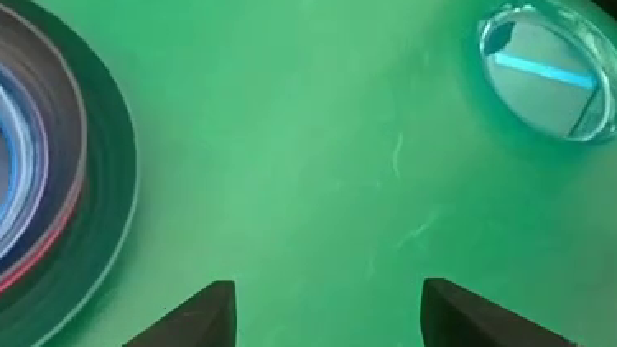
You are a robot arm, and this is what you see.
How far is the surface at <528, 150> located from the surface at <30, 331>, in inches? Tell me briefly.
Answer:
That's roughly 15.0 inches.
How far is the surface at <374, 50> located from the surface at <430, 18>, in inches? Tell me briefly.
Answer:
That's roughly 2.9 inches.
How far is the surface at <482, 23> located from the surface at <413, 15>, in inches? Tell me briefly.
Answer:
That's roughly 2.7 inches.
